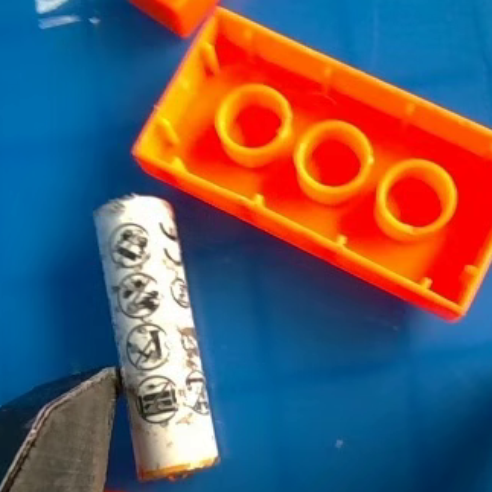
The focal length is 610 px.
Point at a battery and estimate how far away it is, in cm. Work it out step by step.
Pixel: (171, 421)
Edges: (132, 195), (180, 476)
Span in the image = sqrt((180 - 132)^2 + (476 - 195)^2) = 285 px
Actual span: about 4.7 cm
Distance from the camera = focal length * actual span / span in the image = 610 * 4.7 / 285 = 10.1 cm
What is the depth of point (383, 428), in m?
0.11
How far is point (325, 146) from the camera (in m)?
0.10
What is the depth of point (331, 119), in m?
0.10
